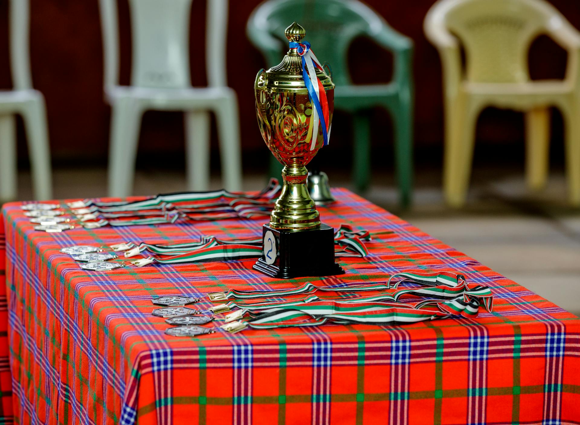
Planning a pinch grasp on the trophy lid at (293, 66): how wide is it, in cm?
7.9 centimeters, roughly.
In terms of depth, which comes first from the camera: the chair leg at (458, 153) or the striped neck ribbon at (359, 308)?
Looks like the striped neck ribbon.
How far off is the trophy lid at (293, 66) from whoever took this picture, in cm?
Depth: 185.4 centimeters.
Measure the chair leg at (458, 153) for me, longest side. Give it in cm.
It's 34.4 centimeters long.
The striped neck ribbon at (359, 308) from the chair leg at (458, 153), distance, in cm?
Just about 294.4 centimeters.
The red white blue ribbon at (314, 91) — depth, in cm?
The red white blue ribbon at (314, 91) sits about 183.2 centimeters away.
